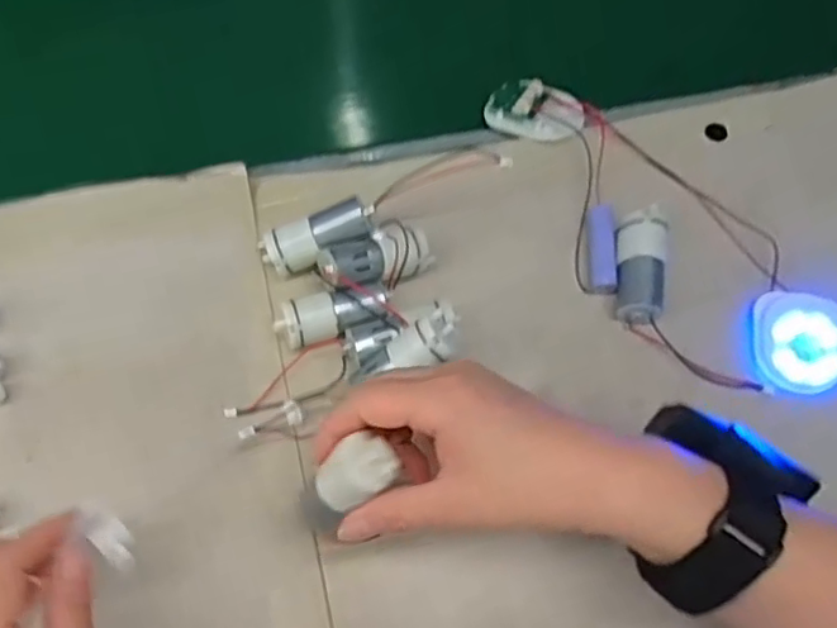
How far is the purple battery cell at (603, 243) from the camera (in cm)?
42.0
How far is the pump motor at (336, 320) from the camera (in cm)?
40.3
